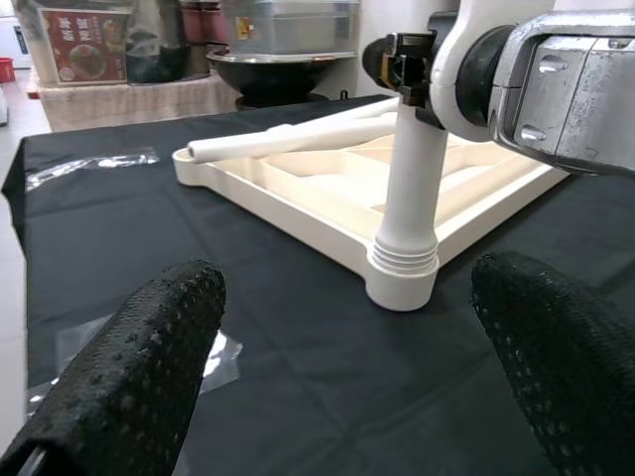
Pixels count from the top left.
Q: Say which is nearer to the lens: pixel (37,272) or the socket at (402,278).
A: The socket at (402,278).
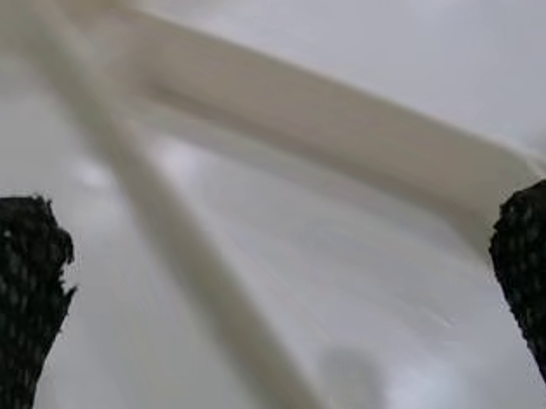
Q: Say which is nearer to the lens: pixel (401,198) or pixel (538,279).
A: Pixel (538,279).
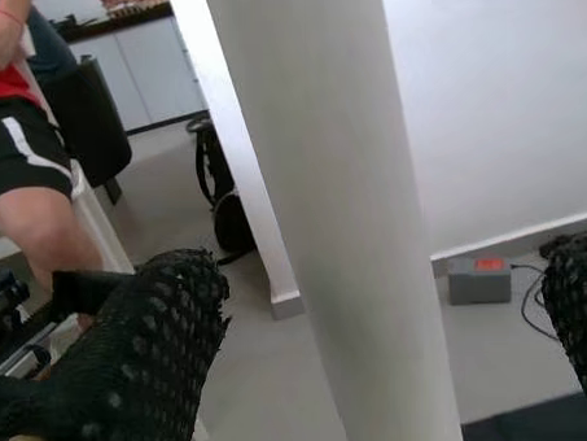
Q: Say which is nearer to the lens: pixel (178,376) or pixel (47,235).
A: Pixel (178,376).
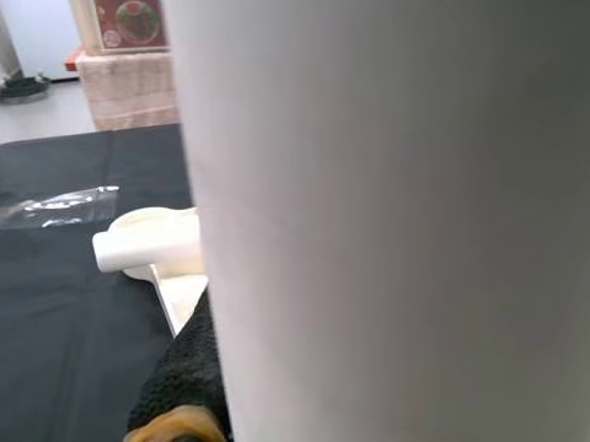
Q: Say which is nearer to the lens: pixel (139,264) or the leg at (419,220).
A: The leg at (419,220).
